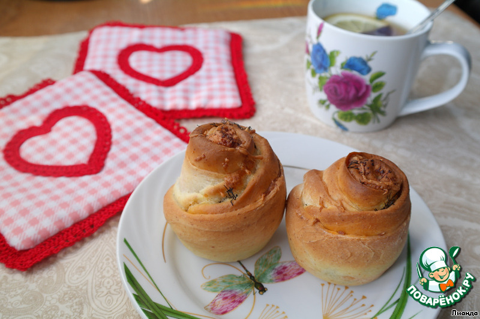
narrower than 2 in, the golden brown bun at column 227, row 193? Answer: no
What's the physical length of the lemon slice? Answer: 1.9 in
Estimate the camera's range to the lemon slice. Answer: 15.7 in
